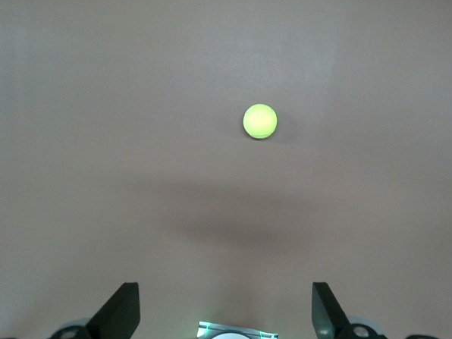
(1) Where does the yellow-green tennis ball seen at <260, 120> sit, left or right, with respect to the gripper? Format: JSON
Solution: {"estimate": "right"}
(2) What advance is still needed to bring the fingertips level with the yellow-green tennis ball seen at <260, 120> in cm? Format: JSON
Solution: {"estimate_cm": 40.6}
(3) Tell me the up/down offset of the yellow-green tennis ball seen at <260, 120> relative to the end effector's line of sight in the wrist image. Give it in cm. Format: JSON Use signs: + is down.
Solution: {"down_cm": -13.3}
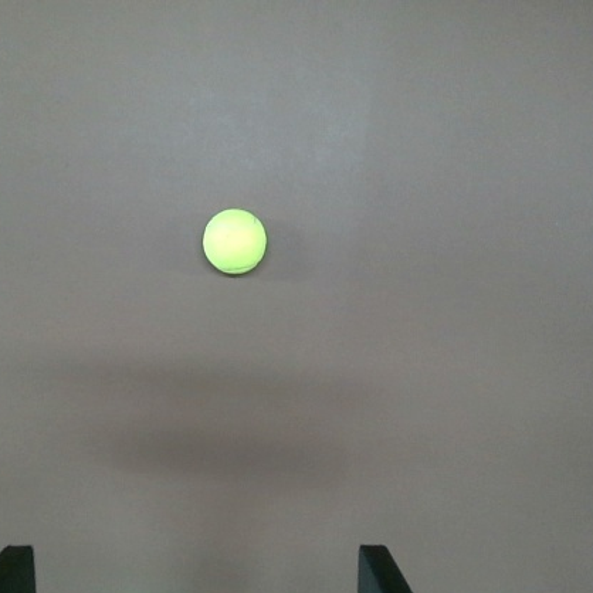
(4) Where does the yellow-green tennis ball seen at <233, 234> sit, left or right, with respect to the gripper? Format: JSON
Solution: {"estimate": "right"}
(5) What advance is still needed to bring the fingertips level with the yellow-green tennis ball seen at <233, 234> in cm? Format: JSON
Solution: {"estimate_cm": 40.6}
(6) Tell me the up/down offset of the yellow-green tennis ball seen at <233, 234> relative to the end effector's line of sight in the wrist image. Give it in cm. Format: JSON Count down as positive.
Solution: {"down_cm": -14.0}
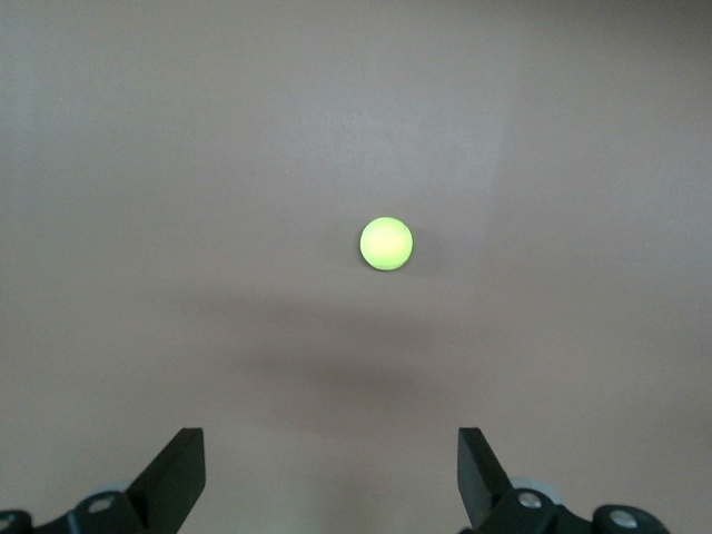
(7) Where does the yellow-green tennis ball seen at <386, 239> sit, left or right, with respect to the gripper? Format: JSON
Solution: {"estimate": "right"}
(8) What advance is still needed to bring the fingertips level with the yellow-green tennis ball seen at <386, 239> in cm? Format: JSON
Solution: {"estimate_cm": 37.1}
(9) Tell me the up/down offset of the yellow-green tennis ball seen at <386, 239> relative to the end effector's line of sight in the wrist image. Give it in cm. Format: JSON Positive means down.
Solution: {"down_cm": -6.9}
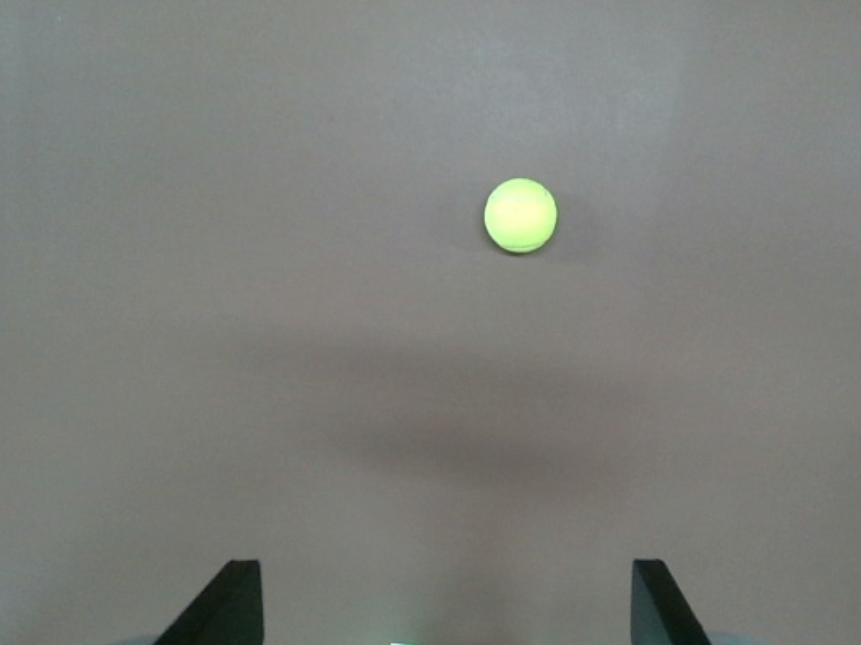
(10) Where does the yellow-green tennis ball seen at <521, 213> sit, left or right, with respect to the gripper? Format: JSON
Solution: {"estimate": "right"}
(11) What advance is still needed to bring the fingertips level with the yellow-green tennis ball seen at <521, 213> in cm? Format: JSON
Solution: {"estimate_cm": 40.6}
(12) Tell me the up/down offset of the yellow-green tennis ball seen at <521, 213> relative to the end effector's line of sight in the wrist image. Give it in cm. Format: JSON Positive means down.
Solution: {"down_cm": -13.3}
